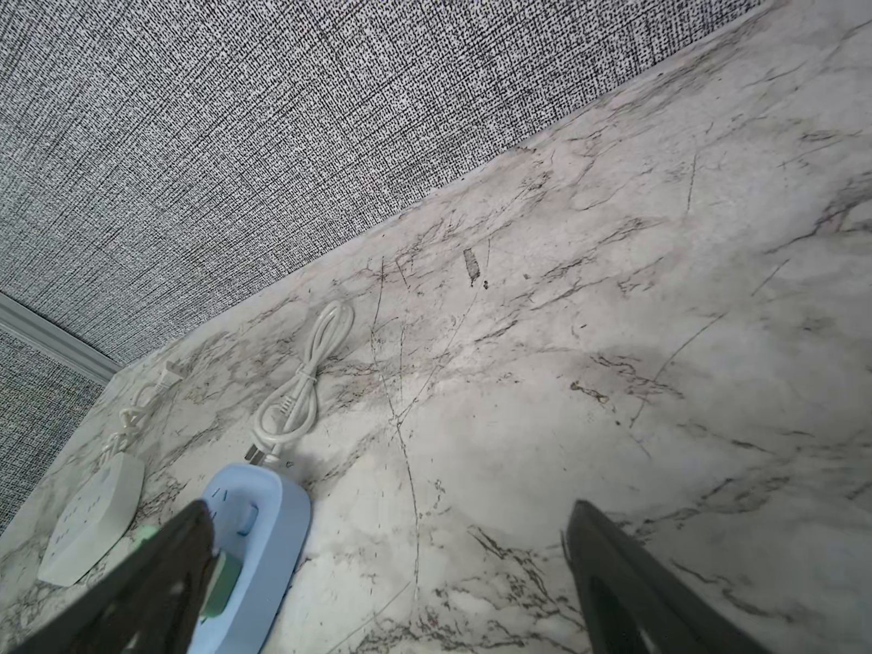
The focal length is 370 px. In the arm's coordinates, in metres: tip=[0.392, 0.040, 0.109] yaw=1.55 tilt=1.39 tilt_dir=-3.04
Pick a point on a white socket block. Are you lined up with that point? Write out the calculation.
White socket block: pixel (91, 521)
Spot straight below the gripper: (525, 616)
Error right in the picture ~ -0.387 m
Error up in the picture ~ 0.117 m
Picture right, in the arm's axes = (cos(yaw), sin(yaw)) = (cos(1.55), sin(1.55)) = (0.021, 1.000)
Picture up, in the arm's axes = (-sin(yaw), cos(yaw)) = (-1.000, 0.021)
Move = error right * picture right + error up * picture up = -0.387 * (0.021, 1.000) + 0.117 * (-1.000, 0.021) = (-0.125, -0.385) m
Target = tip + move = (0.392, 0.040) + (-0.125, -0.385) = (0.267, -0.345) m
Length of the move = sqrt((-0.125)**2 + (-0.385)**2) = 0.405 m
Lined up (within 0.02 m)? 0.405 >= 0.02, so no
